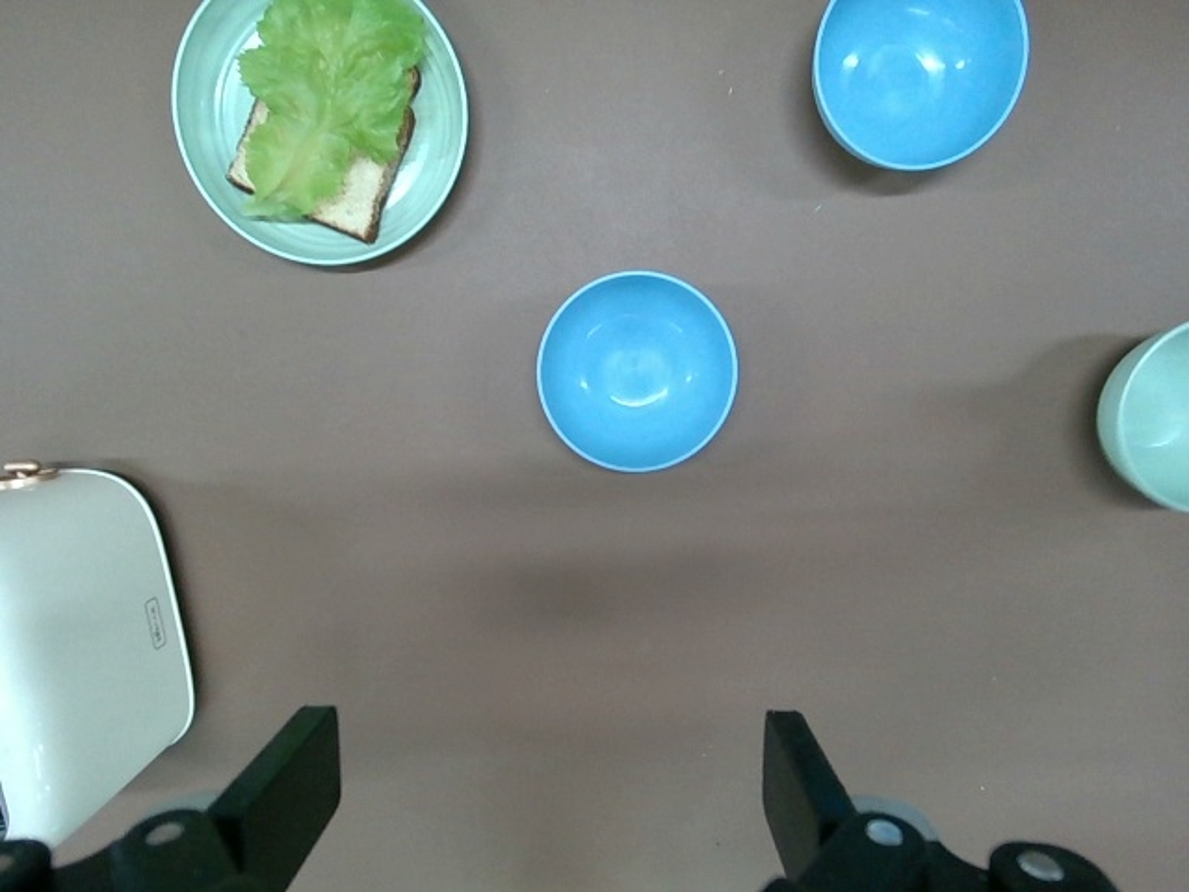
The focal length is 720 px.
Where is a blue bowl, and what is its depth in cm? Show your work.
Pixel: (638, 363)
Opposite edges: (537, 371), (736, 371)
Apparent size = 736 - 537 = 199 px
Physical size ≈ 13.6 cm
Depth = focal length * physical size / apparent size = 720 * 13.6 / 199 = 49.2 cm
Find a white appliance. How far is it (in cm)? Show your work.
Pixel: (97, 686)
Opposite edges: (97, 471), (97, 811)
Apparent size = 811 - 471 = 340 px
Physical size ≈ 23.4 cm
Depth = focal length * physical size / apparent size = 720 * 23.4 / 340 = 49.6 cm
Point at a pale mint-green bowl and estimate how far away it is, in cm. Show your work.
Pixel: (1145, 394)
Opposite edges: (1143, 342), (1143, 493)
Apparent size = 493 - 342 = 151 px
Physical size ≈ 10.5 cm
Depth = focal length * physical size / apparent size = 720 * 10.5 / 151 = 50.1 cm
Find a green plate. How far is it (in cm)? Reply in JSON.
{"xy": [212, 101], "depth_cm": 49.7}
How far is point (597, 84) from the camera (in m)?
0.503
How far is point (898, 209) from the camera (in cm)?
51.3
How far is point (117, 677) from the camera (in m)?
0.482
